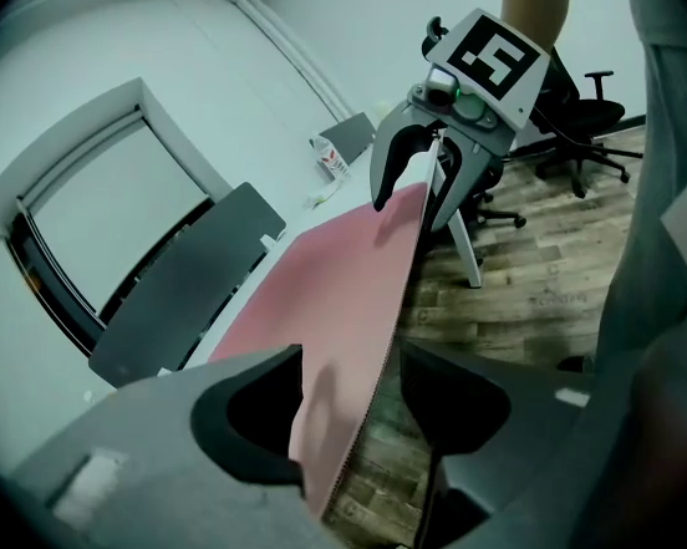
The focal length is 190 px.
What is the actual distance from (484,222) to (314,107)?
1.401 metres

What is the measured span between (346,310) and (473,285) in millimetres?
933

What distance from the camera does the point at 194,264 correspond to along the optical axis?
1.595 feet

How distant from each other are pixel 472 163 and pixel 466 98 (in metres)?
0.055

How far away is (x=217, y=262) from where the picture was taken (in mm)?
536

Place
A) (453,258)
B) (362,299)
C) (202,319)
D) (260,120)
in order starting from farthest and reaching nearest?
1. (453,258)
2. (260,120)
3. (202,319)
4. (362,299)

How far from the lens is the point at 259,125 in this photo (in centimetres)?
71.4

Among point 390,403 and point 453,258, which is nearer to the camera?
point 390,403

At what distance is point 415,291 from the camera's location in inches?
43.00

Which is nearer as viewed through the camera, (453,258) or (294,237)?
(294,237)

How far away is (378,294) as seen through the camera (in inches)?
6.12

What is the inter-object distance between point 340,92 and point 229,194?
1.303m

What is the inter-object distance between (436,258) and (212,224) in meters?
1.199

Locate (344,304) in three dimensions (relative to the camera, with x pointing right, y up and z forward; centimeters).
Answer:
(0.0, -2.6, 16.2)

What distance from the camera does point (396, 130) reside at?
144 mm

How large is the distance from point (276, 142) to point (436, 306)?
1.191 m

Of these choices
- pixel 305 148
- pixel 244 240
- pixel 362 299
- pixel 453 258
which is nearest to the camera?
pixel 362 299

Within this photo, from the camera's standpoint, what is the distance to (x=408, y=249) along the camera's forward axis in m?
0.154

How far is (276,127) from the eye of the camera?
0.785 m

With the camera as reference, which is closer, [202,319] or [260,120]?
[202,319]

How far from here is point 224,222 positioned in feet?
1.811

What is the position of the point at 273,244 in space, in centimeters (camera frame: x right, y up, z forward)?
(-26.2, 10.8, 66.8)

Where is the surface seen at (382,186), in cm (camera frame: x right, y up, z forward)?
(3.8, 8.5, 16.7)
